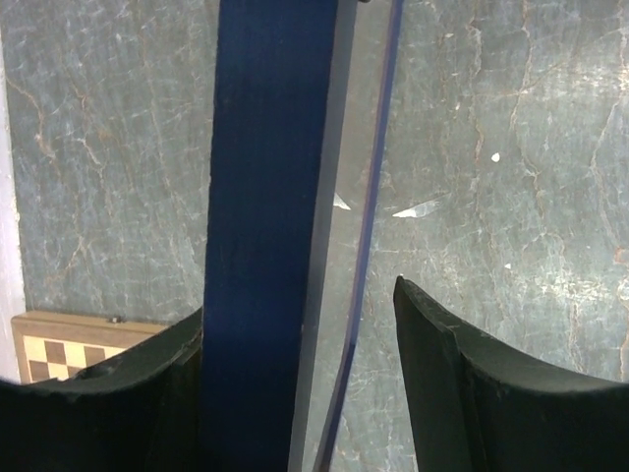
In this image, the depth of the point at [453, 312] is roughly 0.401 m.
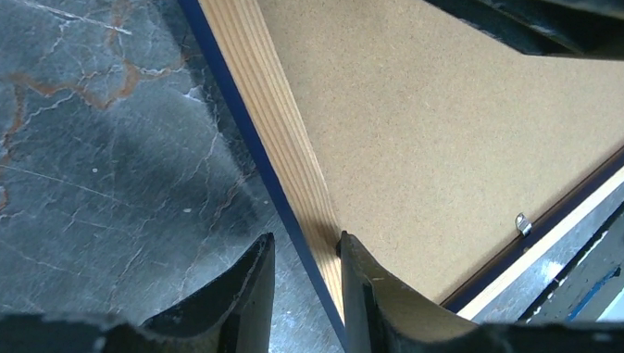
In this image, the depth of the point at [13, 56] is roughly 0.100 m.
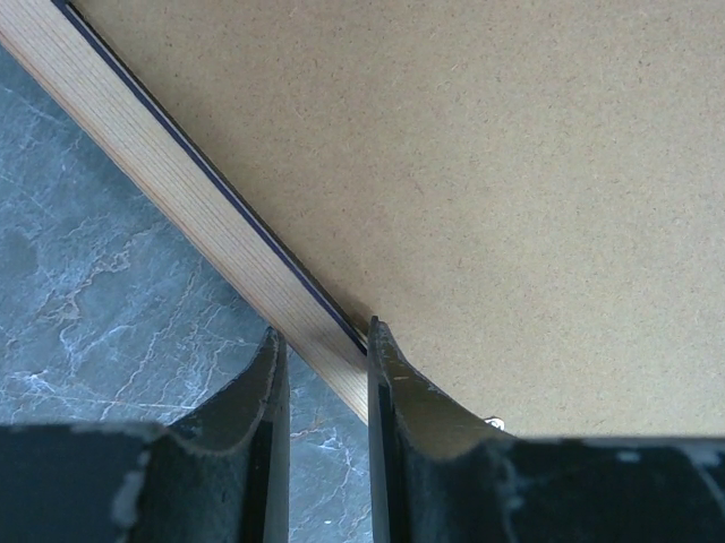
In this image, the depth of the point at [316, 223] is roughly 0.145 m.
